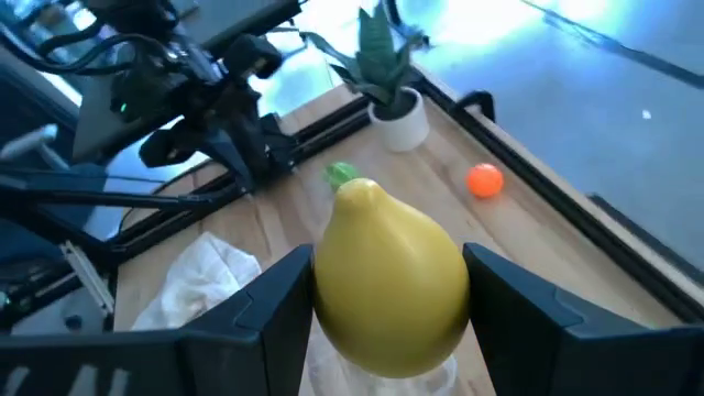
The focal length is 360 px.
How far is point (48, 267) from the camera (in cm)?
75.1
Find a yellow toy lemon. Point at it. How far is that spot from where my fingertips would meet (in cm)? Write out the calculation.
Where the fingertips would meet: pixel (389, 260), depth ≈ 10.9 cm
Yellow toy lemon: pixel (389, 268), depth ≈ 8.5 cm
Forward = object depth − fingertip depth = 8.5 − 10.9 = -2.4 cm
Right of the fingertips ≈ -0.2 cm
Down from the fingertips ≈ -0.2 cm
Total distance = √(forward² + right² + down²) = √((-2.4)² + (-0.2)² + (-0.2)²) = 2.4 cm
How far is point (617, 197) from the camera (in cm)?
145.0
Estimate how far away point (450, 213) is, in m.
0.555
